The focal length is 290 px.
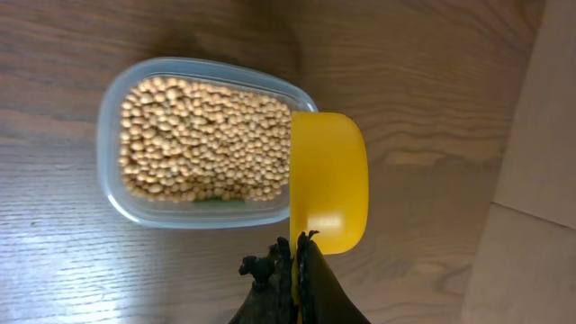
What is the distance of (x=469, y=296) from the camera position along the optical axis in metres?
0.56

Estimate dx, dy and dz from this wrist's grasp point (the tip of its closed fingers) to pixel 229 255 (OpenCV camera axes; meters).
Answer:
(-0.060, 0.069, 0.225)

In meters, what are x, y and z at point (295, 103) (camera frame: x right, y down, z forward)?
(0.009, -0.048, 0.245)

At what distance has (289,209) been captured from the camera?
25.0 centimetres

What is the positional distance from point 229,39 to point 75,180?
18.1 centimetres

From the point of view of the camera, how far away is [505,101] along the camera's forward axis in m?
0.47

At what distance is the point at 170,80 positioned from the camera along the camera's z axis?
0.20 meters

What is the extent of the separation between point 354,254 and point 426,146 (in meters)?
0.18

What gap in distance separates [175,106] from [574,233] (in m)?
0.76

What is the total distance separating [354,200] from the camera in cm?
11.1

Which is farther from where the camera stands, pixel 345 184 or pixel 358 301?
pixel 358 301

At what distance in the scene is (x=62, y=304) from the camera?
258 millimetres

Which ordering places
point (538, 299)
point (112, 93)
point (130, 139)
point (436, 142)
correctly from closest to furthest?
point (112, 93) → point (130, 139) → point (436, 142) → point (538, 299)

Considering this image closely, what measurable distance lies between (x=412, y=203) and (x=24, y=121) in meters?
0.45

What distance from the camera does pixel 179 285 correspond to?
0.992 feet

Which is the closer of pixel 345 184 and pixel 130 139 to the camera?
pixel 345 184

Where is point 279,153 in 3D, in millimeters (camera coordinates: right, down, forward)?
(-5, -6, 264)

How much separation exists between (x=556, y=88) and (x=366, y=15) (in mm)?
425

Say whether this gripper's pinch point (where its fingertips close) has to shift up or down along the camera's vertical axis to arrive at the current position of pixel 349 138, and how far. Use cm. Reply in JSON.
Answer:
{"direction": "up", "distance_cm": 4.4}

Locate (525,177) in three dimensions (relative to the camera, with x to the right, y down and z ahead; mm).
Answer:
(446, 32, 537)

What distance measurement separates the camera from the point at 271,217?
244mm

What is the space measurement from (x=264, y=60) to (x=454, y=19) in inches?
11.01

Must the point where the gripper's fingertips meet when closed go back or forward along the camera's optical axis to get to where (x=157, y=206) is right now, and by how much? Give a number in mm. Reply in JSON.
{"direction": "forward", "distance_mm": 117}

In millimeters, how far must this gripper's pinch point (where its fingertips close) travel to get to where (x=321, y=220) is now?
22

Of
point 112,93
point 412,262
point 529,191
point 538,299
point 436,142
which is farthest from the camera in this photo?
point 538,299

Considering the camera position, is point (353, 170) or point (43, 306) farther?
point (43, 306)

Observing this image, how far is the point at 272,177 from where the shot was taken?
0.863 ft
